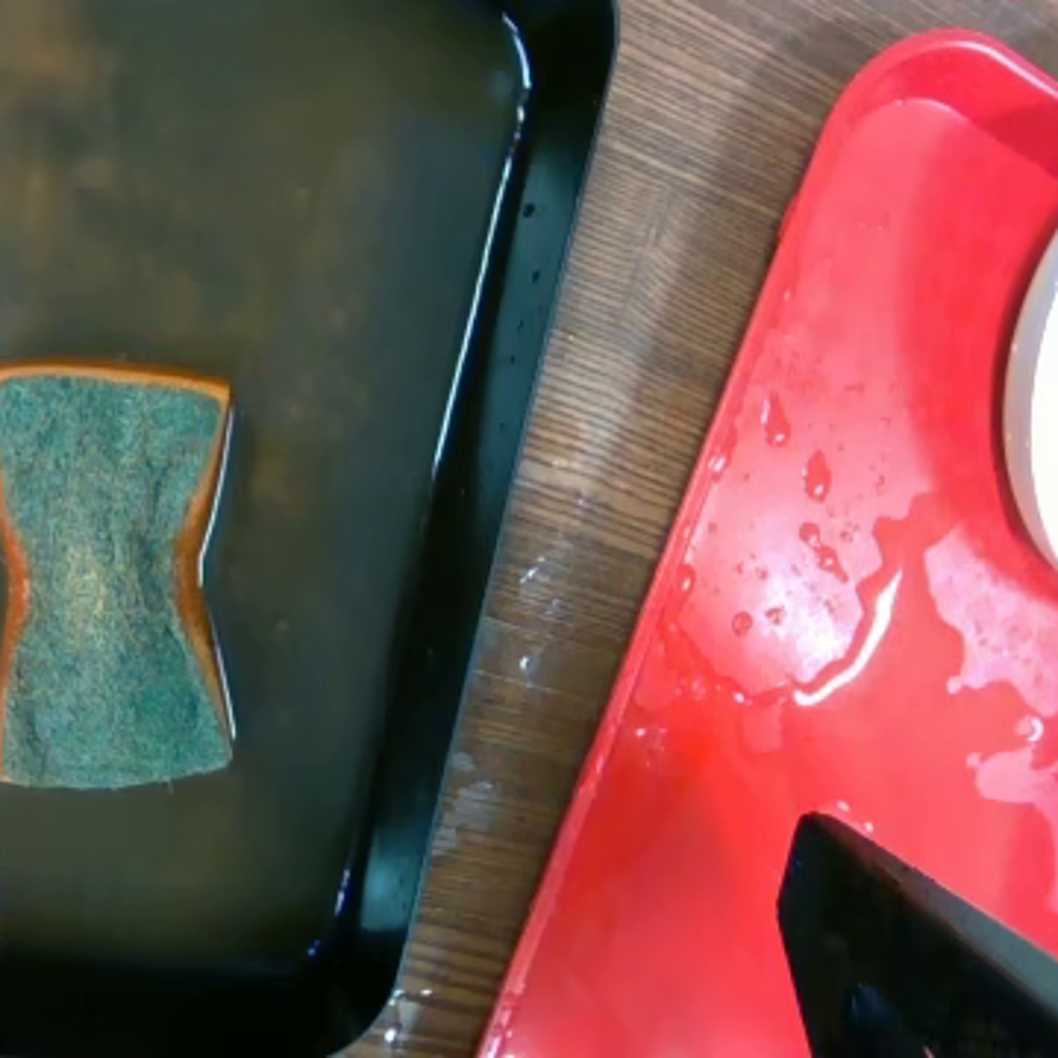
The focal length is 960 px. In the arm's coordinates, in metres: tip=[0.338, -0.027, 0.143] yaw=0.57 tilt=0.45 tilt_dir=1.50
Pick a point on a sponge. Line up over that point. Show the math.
Sponge: at (107, 574)
Going straight down, the gripper lands at: (217, 608)
Error right in the image ≈ -0.026 m
Error up in the image ≈ 0.013 m
Image right, in the arm's axes = (cos(yaw), sin(yaw)) = (cos(0.57), sin(0.57)) = (0.842, 0.540)
Image up, in the arm's axes = (-sin(yaw), cos(yaw)) = (-0.540, 0.842)
Move = error right · image right + error up · image up = -0.026 · (0.842, 0.540) + 0.013 · (-0.540, 0.842) = (-0.029, -0.003) m
Goal = tip + move = (0.338, -0.027) + (-0.029, -0.003) = (0.309, -0.030) m
Length of the move = √((-0.029)² + (-0.003)²) = 0.029 m
Already lined up (within 0.02 m)? 0.029 ≥ 0.02, so no
